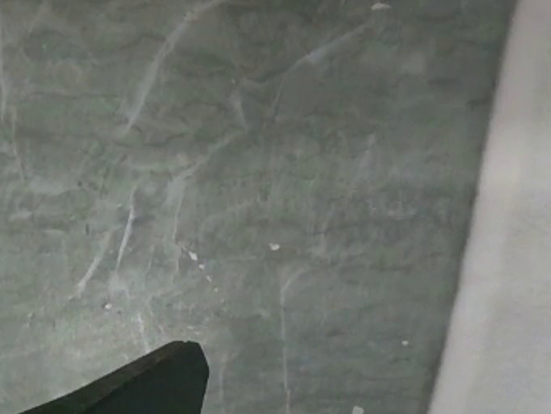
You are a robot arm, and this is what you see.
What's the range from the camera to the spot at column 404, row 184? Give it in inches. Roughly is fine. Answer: 9
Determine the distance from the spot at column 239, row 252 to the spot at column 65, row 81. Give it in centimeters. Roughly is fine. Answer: 7
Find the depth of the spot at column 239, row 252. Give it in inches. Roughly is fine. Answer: 9
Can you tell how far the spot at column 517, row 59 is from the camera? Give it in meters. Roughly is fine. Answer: 0.22
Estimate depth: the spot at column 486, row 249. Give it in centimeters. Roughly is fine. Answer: 24
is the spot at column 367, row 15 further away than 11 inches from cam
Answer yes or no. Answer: no
